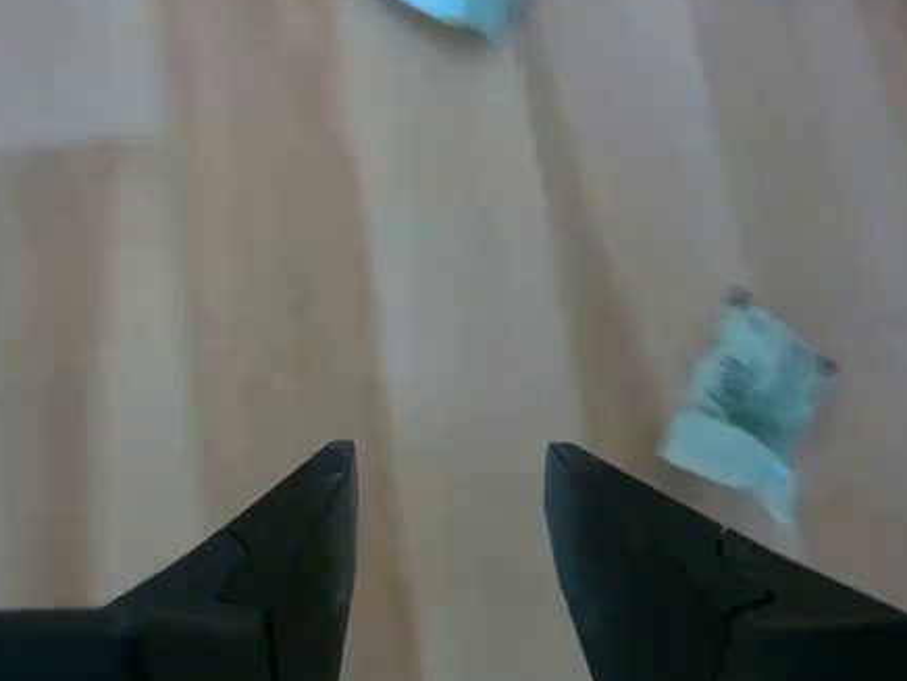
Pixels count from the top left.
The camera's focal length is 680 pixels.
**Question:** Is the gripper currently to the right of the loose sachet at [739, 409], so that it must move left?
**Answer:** no

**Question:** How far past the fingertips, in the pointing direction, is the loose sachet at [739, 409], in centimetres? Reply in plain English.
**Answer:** Moving straight along its axis, the tool tip reaches the level of the loose sachet at [739, 409] after 4.1 cm.

